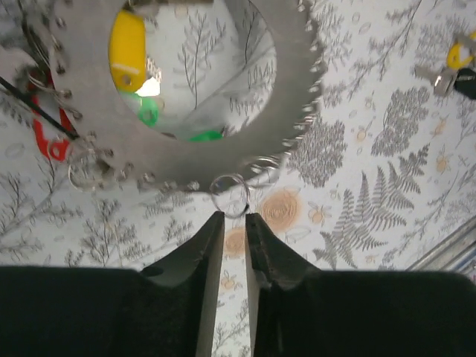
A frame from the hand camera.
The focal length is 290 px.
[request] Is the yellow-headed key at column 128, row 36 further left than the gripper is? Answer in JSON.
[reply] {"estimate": true}
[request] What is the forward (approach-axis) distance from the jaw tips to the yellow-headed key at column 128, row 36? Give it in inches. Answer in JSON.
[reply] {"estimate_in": 2.8}
